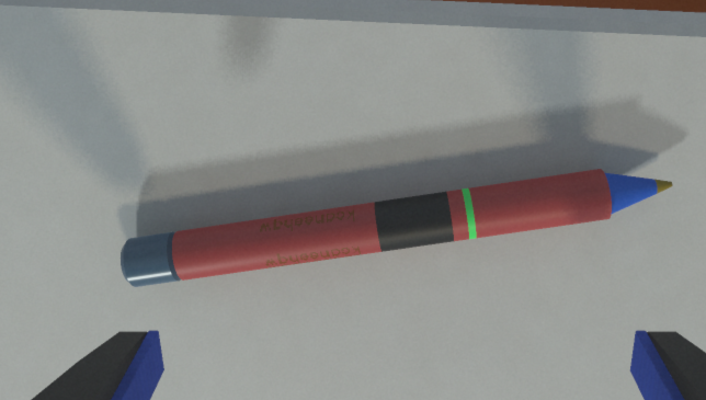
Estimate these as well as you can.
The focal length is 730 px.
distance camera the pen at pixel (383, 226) 0.135 meters
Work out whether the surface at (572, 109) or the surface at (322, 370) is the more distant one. The surface at (322, 370)
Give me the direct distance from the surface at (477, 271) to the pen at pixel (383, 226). 0.025 meters
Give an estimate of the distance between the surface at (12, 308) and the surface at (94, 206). 0.030 meters
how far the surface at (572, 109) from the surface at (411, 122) 0.030 meters
